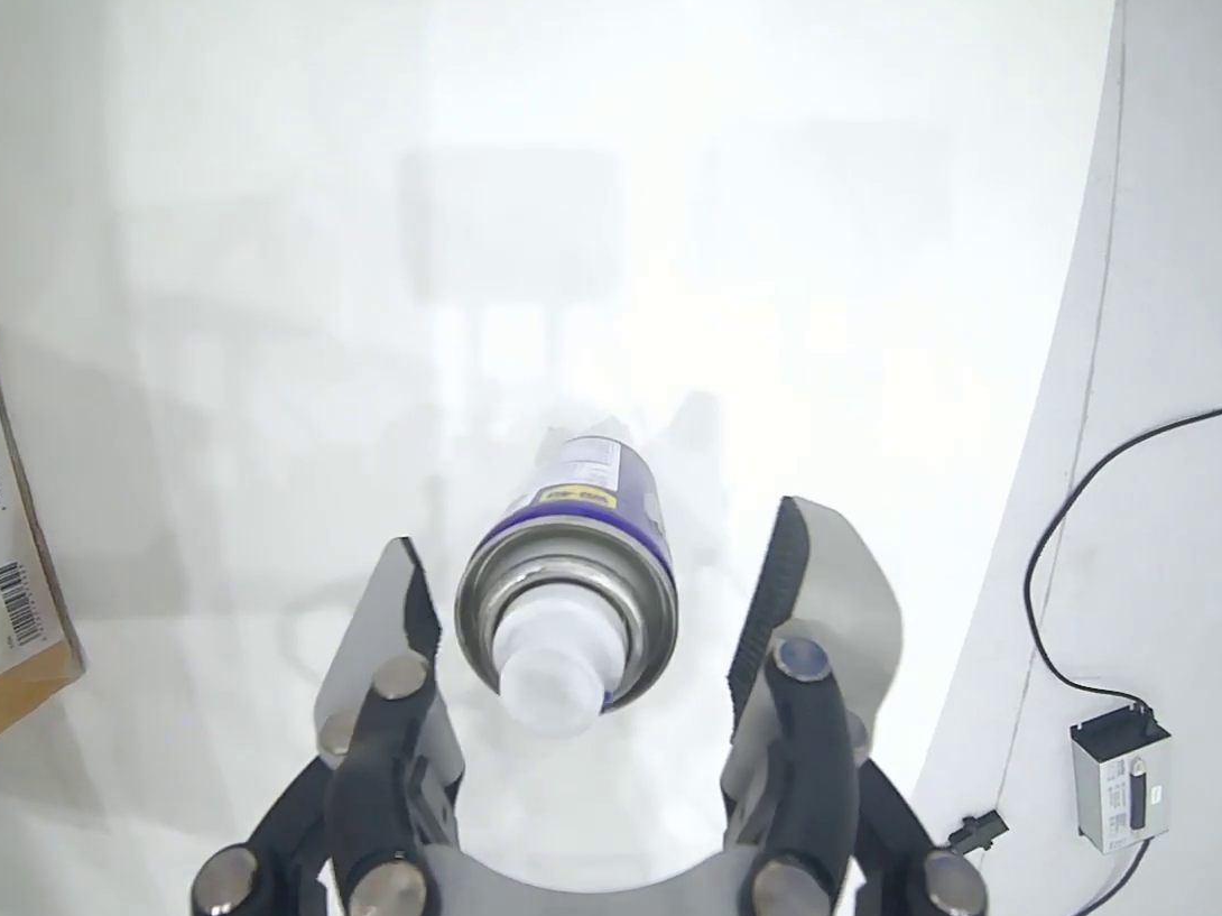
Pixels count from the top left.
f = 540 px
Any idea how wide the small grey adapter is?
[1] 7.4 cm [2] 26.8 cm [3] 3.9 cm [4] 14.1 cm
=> 4
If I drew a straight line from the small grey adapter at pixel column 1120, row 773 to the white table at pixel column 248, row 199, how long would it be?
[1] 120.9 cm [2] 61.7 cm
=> 1
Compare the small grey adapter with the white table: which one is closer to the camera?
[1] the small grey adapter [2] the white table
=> 2
